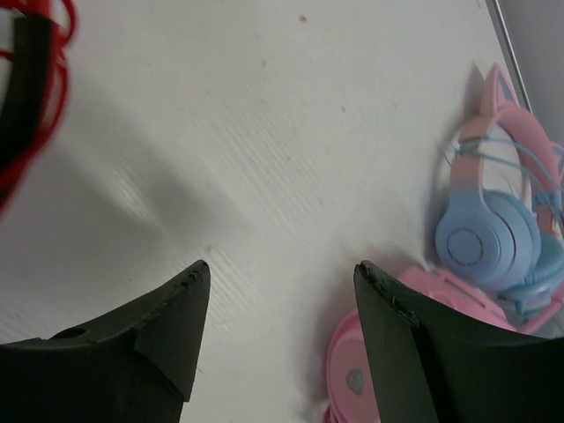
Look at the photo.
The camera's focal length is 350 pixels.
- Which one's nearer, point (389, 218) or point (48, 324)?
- point (48, 324)
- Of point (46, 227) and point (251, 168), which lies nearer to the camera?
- point (46, 227)
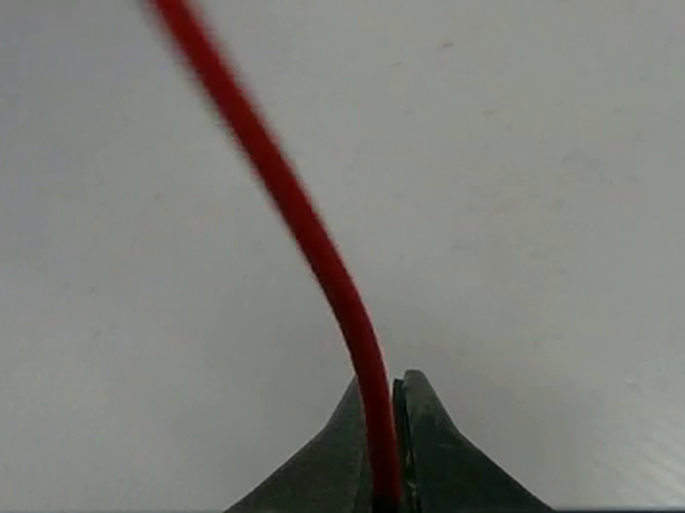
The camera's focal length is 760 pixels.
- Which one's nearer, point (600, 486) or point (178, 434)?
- point (600, 486)
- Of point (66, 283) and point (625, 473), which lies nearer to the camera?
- point (625, 473)
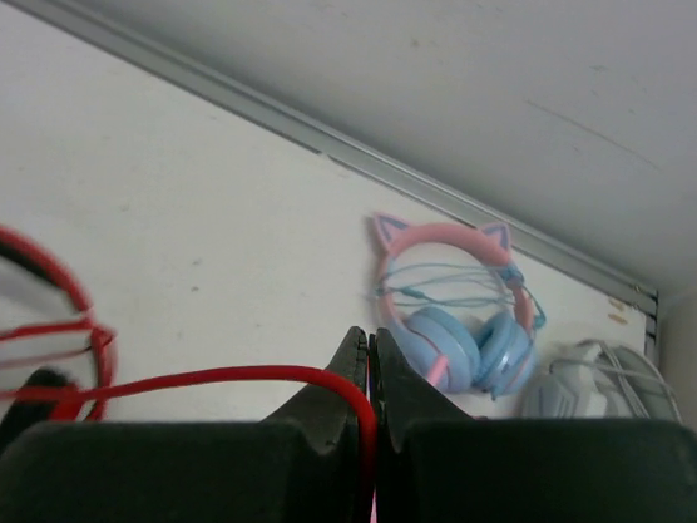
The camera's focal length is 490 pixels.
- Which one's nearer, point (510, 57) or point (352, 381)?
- point (352, 381)
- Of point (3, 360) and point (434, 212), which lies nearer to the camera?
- point (3, 360)
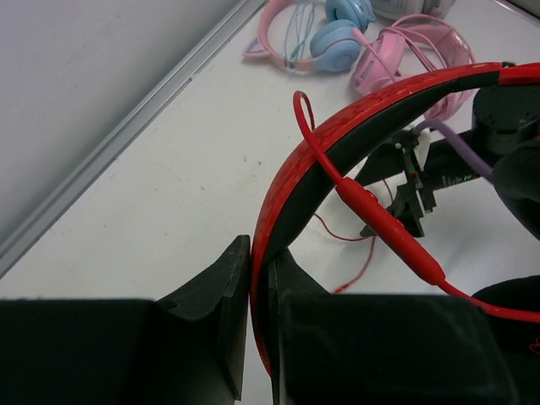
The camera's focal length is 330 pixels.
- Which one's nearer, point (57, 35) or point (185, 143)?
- point (57, 35)
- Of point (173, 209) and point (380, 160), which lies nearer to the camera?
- point (380, 160)
